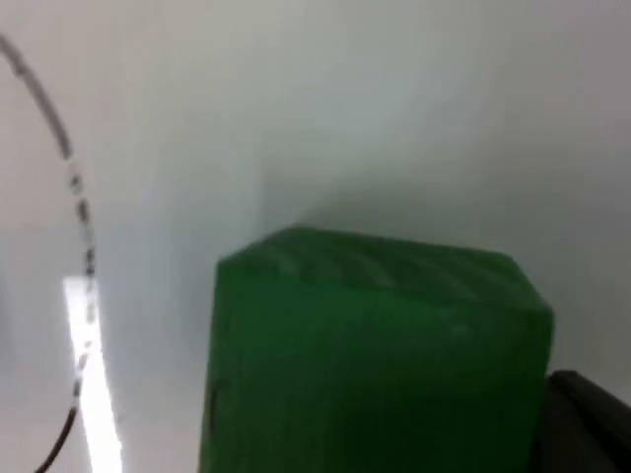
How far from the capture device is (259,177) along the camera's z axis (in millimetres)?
138

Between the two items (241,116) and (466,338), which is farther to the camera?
(241,116)

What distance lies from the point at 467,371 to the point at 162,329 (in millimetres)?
85

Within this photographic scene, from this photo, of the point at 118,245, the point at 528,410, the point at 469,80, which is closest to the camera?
the point at 528,410

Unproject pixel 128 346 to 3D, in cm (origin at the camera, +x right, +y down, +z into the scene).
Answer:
(-4.6, 2.3, 15.1)

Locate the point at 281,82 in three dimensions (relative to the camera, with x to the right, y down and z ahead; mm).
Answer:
(-7, -38, 134)

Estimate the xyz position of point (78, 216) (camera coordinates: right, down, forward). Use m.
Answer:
(-0.058, -0.009, 0.148)

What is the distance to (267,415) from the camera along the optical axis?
94mm

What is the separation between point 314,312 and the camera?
0.09 meters

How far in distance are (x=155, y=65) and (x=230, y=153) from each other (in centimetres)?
2.7

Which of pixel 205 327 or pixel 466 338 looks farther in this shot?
pixel 205 327

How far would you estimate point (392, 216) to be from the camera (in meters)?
0.13

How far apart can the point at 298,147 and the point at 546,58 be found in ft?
0.18

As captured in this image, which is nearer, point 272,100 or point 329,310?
point 329,310

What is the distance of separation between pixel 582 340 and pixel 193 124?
98 mm

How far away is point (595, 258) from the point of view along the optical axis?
12.6 centimetres

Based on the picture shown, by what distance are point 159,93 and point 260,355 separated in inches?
2.99

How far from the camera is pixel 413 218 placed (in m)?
0.13

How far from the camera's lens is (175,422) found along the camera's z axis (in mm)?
151

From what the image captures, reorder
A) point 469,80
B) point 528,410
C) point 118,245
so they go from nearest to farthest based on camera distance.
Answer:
point 528,410 → point 469,80 → point 118,245

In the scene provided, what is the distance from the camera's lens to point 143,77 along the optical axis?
140 mm

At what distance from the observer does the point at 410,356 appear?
8.9 centimetres

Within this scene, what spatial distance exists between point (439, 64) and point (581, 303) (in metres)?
0.06
